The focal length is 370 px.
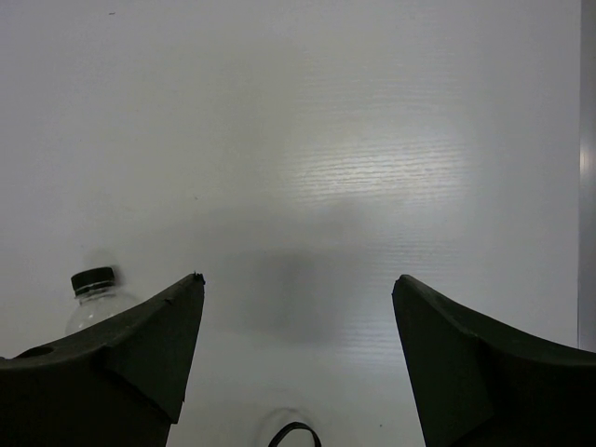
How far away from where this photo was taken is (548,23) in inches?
10.67

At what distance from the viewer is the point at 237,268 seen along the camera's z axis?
0.310 metres

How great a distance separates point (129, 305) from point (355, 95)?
0.258 m

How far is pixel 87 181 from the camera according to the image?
31.8cm

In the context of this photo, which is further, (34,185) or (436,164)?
(34,185)

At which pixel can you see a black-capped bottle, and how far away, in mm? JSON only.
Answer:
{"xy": [92, 284], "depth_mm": 295}

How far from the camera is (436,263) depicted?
29.3 cm

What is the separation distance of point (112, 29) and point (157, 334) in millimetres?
310

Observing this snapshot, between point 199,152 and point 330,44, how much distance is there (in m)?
0.137

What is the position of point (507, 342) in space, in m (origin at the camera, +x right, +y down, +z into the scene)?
(0.044, 0.025, 0.079)

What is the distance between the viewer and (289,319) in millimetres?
310

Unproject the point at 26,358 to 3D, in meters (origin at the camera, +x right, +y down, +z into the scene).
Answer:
(-0.052, 0.024, 0.068)

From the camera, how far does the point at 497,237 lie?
287mm

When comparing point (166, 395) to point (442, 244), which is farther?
point (442, 244)

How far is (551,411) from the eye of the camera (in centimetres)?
5.8

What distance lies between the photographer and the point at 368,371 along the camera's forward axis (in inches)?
12.05

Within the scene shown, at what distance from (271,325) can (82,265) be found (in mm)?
178

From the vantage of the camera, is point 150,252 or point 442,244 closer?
point 442,244
